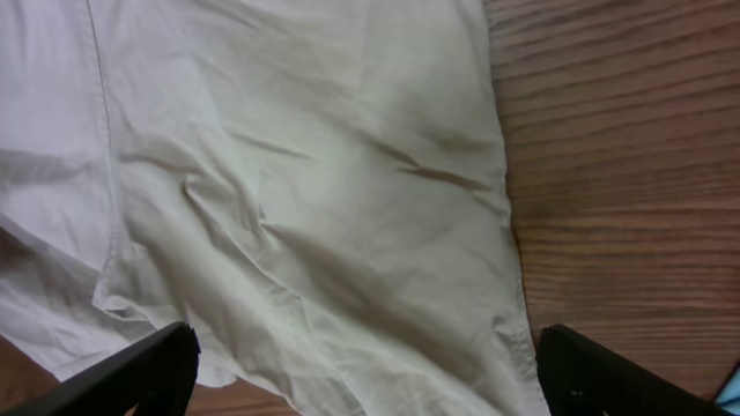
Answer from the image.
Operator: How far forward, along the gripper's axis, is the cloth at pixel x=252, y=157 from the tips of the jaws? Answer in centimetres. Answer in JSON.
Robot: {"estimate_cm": 18.9}
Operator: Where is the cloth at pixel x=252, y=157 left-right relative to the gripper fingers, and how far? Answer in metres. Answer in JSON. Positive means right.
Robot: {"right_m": -0.084}
